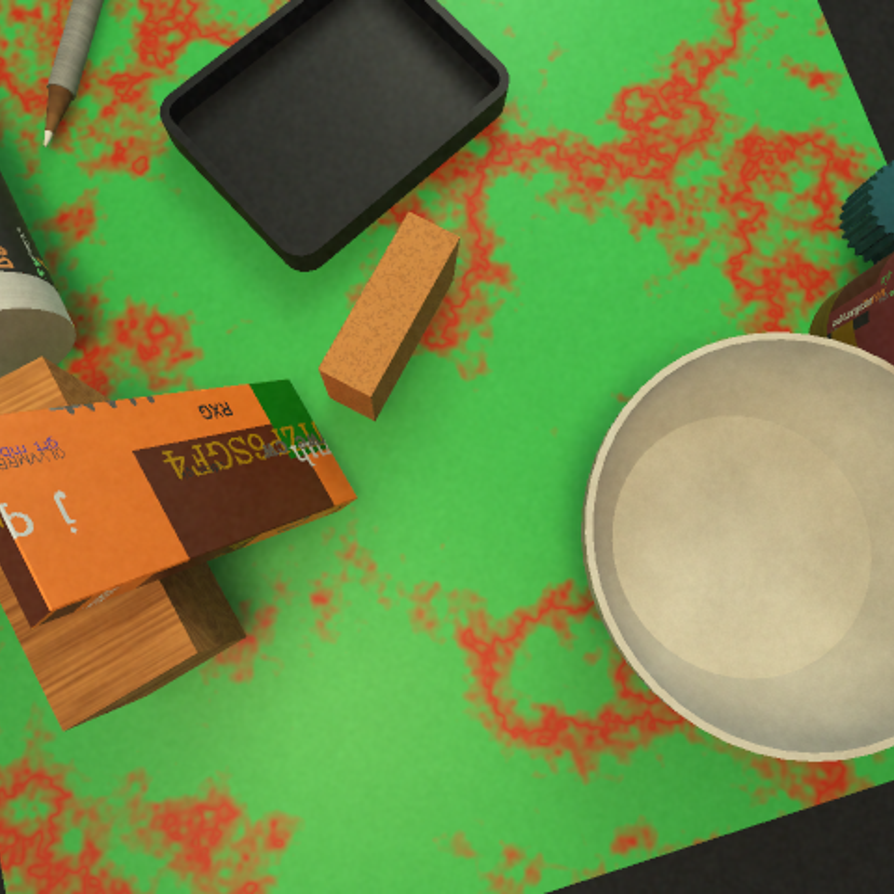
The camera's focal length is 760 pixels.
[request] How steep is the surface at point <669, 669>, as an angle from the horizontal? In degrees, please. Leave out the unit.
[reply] 57
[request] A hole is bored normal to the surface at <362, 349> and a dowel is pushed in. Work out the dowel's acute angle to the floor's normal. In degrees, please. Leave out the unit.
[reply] 0
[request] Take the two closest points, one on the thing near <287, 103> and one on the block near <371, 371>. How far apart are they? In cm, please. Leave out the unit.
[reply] 2
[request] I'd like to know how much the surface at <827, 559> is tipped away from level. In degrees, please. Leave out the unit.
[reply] 0
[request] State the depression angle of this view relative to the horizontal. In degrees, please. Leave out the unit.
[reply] 79
